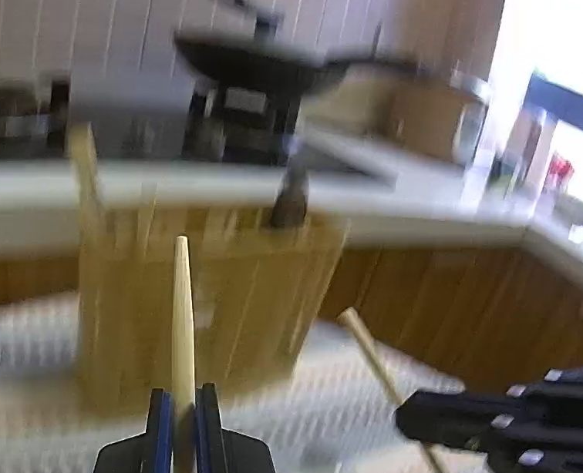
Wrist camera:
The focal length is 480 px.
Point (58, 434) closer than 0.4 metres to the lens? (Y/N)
Y
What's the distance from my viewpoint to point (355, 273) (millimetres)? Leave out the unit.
674
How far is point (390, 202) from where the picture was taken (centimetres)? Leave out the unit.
64.7
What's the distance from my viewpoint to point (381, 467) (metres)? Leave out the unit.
0.338
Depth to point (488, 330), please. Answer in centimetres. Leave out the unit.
101.2
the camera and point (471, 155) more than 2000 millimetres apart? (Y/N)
N
